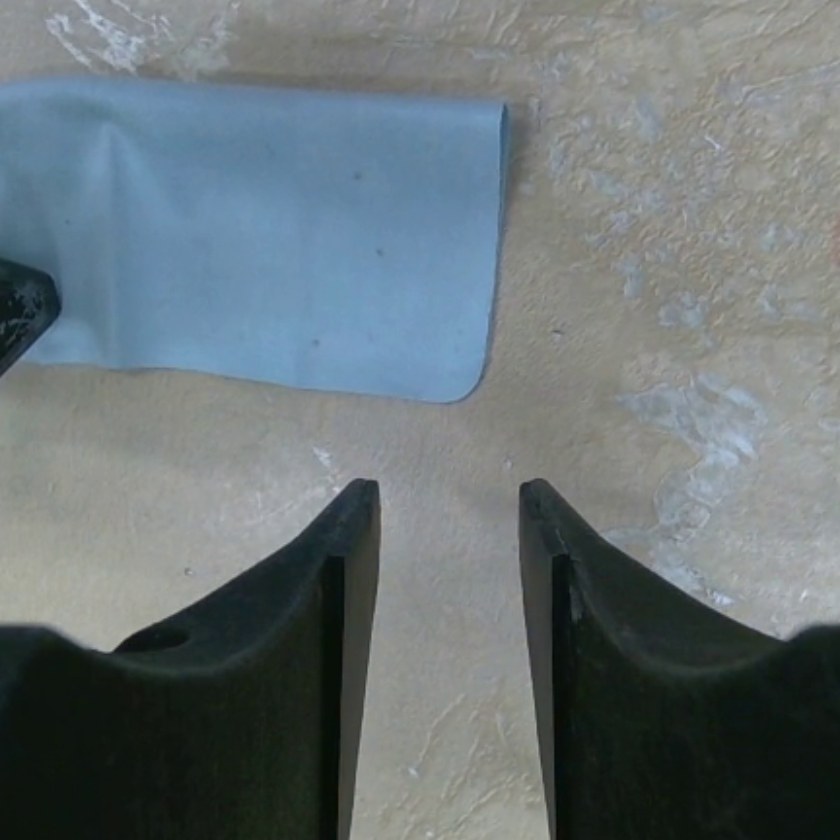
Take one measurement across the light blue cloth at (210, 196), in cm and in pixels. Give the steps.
Physical span ≈ 6.5 cm
Endpoints: (199, 370), (217, 87)
Span in pixels = √((217 - 199)² + (370 - 87)²) = 284 px
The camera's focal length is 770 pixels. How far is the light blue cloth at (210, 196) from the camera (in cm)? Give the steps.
Depth = focal length · physical span / span in pixels = 770 · 6.5 / 284 = 17.6 cm
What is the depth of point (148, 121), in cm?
17.0
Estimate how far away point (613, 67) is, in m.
0.15
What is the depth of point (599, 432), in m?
0.17
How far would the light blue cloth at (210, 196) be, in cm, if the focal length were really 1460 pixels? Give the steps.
Depth = focal length · physical span / span in pixels = 1460 · 6.5 / 284 = 33.4 cm
